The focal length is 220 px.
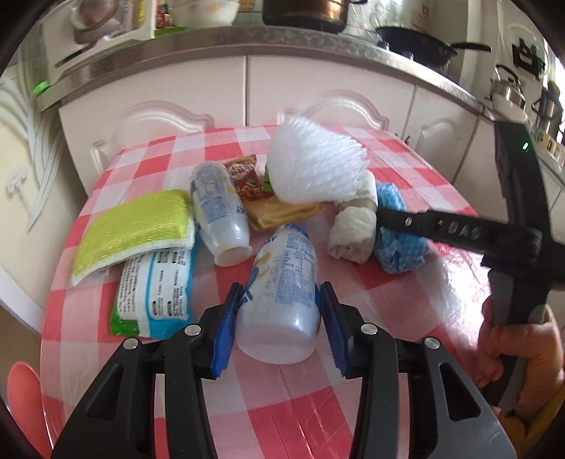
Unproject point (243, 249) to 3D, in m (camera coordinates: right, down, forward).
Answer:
(-0.029, 0.011, 0.155)

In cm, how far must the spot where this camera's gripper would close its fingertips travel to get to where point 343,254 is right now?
6.5

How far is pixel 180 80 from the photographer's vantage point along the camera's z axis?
274 mm

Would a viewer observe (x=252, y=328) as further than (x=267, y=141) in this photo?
No

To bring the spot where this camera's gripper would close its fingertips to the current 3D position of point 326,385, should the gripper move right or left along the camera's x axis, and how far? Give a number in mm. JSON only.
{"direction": "right", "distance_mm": 27}

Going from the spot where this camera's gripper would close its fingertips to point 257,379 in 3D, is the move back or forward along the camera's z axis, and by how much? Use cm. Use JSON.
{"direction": "back", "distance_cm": 1.8}

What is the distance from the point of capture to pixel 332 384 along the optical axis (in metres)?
0.111

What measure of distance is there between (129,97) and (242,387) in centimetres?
44.6

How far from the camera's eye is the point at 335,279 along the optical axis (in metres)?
0.166

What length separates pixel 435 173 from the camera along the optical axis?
32.2 centimetres

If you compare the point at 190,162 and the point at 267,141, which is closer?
the point at 190,162

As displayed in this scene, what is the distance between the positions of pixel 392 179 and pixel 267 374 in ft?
0.945

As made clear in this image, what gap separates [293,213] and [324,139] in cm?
6.1

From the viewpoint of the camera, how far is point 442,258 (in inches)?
7.28

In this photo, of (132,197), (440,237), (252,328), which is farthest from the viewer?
(132,197)

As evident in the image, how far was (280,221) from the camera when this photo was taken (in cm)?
16.8

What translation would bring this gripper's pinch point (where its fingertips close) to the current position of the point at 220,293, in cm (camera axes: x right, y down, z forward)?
(-4.6, 1.0, 2.0)

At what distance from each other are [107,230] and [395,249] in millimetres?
237

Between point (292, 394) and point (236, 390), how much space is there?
0.034 meters

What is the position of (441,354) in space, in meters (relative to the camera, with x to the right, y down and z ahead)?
(0.056, 0.043, 0.053)

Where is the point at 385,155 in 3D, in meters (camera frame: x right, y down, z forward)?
(0.178, -0.136, 0.334)

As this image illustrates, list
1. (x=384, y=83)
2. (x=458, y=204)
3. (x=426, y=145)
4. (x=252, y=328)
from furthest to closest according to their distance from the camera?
1. (x=426, y=145)
2. (x=384, y=83)
3. (x=458, y=204)
4. (x=252, y=328)

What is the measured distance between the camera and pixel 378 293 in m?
0.158

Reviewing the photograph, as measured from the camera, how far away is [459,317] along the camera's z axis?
139mm

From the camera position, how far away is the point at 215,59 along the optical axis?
0.876 ft

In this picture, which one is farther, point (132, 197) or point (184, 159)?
point (184, 159)

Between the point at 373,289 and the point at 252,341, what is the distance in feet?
0.367
